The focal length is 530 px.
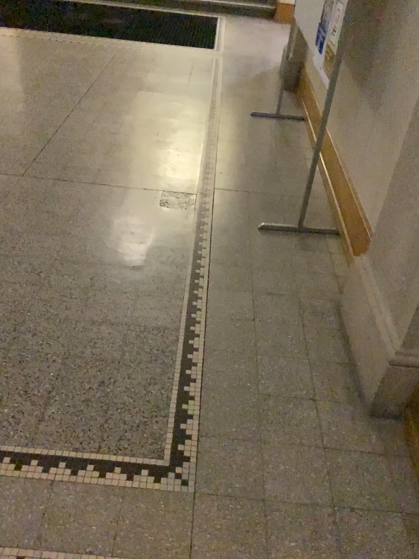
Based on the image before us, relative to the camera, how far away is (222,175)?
10.9ft

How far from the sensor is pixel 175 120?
408 centimetres

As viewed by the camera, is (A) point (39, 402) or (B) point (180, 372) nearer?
(A) point (39, 402)

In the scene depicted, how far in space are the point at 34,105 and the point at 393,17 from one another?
273cm

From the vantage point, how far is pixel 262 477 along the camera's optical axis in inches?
62.2

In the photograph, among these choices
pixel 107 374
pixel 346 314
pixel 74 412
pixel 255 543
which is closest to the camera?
pixel 255 543

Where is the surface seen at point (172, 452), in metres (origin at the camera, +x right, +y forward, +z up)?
(-0.11, 1.62, -0.53)

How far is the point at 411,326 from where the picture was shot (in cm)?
167

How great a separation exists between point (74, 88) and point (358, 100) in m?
2.73

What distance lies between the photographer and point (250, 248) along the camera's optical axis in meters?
2.66

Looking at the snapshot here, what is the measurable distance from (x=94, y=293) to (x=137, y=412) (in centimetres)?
66

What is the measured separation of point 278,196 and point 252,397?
5.34 feet

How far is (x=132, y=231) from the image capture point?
268cm

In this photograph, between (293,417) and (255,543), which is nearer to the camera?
(255,543)

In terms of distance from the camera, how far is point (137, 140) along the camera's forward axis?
3674 millimetres

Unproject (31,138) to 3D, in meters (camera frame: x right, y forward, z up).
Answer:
(-1.19, 3.55, 0.94)

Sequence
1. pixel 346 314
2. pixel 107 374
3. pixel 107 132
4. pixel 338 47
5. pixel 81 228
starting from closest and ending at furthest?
1. pixel 107 374
2. pixel 346 314
3. pixel 338 47
4. pixel 81 228
5. pixel 107 132

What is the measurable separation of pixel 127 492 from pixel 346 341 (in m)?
1.04

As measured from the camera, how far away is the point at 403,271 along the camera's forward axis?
1.73 metres

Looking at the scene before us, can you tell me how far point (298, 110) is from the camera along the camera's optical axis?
14.7ft

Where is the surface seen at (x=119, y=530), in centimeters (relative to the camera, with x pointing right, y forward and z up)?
(-24, 141, -67)

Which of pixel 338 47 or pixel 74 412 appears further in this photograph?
pixel 338 47

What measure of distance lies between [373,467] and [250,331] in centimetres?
70
